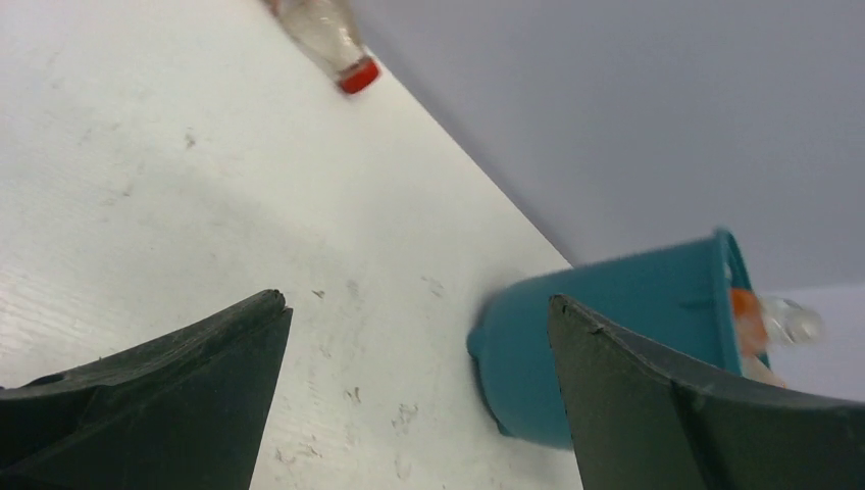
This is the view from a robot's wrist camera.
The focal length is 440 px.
Q1. The red cap, left of the hand or right of it? Reply in plain English.
A1. I'd say left.

Q2. Along the approach direction, how far must the gripper still advance to reach the red cap? Reply in plain English.
A2. 31.8 centimeters along the approach axis.

